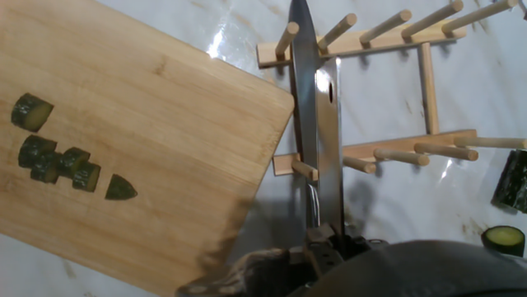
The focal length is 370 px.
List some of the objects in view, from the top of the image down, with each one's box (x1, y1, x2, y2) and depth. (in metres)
- wooden cutting board: [0, 0, 293, 296]; 0.361 m
- wooden dish rack: [257, 0, 527, 181]; 0.372 m
- cucumber piece: [12, 93, 54, 132]; 0.321 m
- cucumber piece: [18, 135, 57, 168]; 0.324 m
- cucumber piece: [58, 148, 91, 178]; 0.329 m
- cucumber piece: [30, 152, 62, 184]; 0.325 m
- cucumber piece: [72, 162, 100, 192]; 0.332 m
- cucumber piece: [105, 174, 138, 200]; 0.340 m
- cucumber piece: [482, 226, 525, 257]; 0.406 m

